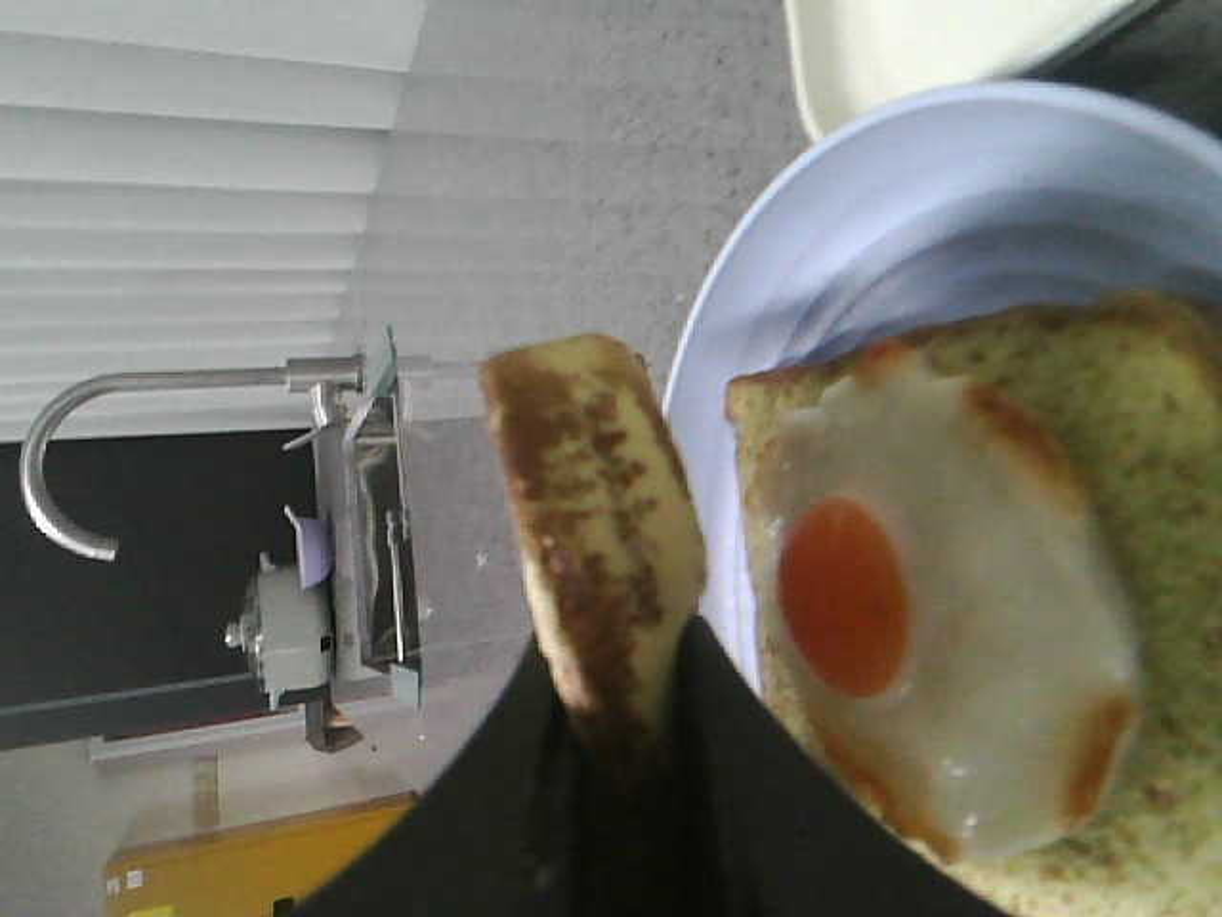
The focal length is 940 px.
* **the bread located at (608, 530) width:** 2.0 cm.
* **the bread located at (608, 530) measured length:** 4.7 cm.
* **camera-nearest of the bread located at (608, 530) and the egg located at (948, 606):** The bread.
